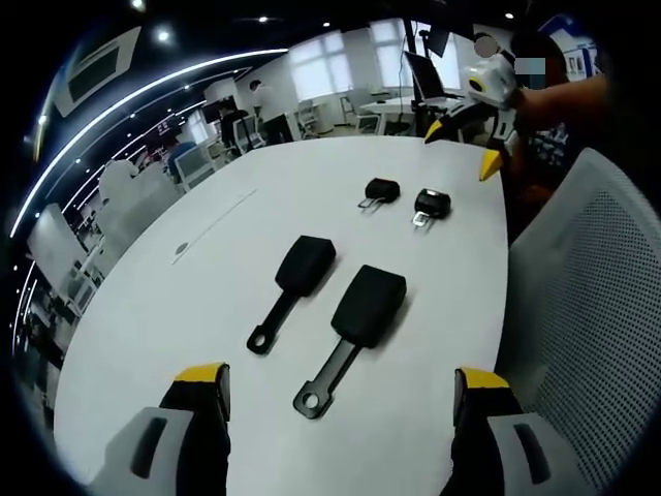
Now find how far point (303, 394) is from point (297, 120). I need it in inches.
Best guess: 165.4 inches.
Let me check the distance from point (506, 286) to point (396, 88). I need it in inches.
About 163.6 inches apart.
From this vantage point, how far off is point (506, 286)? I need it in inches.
About 7.7 inches from the camera.
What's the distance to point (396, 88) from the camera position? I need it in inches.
That's 112.6 inches.
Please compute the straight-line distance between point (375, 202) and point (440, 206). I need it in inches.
Around 4.3 inches.
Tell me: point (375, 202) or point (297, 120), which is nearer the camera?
Point (375, 202) is closest.
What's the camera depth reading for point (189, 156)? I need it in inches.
It's about 64.1 inches away.
